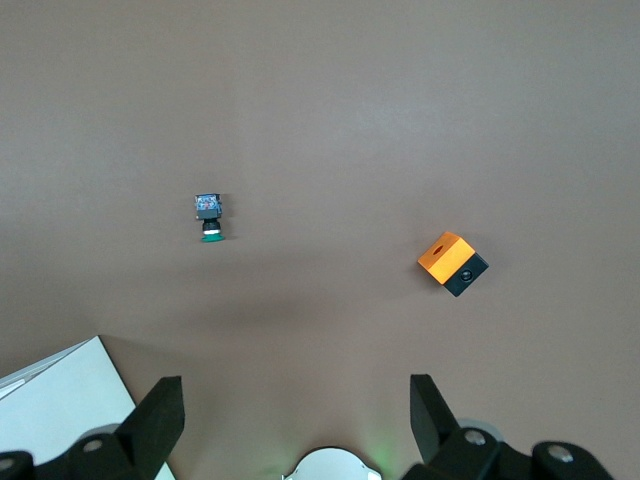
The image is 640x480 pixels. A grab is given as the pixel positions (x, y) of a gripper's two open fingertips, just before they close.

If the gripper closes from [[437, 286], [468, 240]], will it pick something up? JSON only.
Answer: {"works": true}

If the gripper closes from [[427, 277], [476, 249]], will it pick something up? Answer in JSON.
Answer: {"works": true}

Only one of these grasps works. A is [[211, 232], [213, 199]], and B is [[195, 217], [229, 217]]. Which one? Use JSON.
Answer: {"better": "B", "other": "too_narrow"}

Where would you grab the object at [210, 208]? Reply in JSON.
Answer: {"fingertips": [[193, 219], [232, 214]]}

